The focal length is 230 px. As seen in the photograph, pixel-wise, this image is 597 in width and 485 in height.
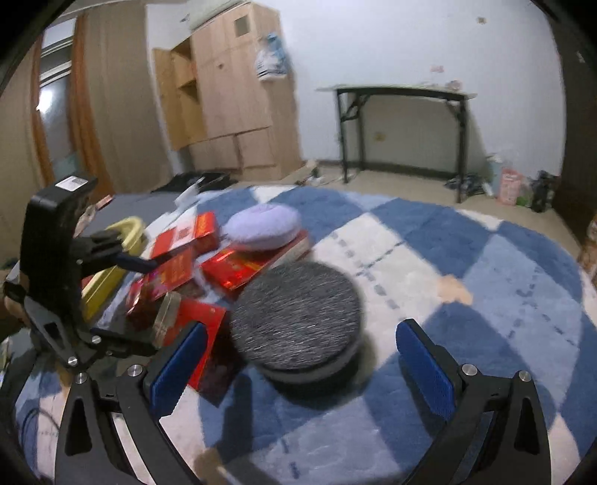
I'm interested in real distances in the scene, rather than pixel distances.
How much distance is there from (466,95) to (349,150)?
1111mm

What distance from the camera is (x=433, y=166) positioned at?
4.908 ft

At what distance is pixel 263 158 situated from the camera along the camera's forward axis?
1.728 m

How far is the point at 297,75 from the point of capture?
1522mm

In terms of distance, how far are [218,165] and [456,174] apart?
205.6 centimetres

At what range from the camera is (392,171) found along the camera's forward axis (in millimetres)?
1670

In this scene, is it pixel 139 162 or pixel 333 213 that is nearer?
pixel 333 213

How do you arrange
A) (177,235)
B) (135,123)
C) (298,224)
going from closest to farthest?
(298,224), (177,235), (135,123)

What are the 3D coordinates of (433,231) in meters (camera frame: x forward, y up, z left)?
(0.205, 0.026, -0.134)

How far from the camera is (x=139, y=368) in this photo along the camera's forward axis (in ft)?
0.210

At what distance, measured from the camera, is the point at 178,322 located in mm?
146

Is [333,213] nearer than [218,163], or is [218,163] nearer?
[333,213]

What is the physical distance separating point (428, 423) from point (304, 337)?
8.8 centimetres

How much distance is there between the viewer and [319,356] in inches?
3.76

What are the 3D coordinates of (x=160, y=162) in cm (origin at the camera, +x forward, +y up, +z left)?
(184.1, 93.8, 138.7)

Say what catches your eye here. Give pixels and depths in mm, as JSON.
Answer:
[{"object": "round tin", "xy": [298, 321], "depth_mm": 112}]

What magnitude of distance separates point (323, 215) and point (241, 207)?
13.2cm

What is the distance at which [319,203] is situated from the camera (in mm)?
288
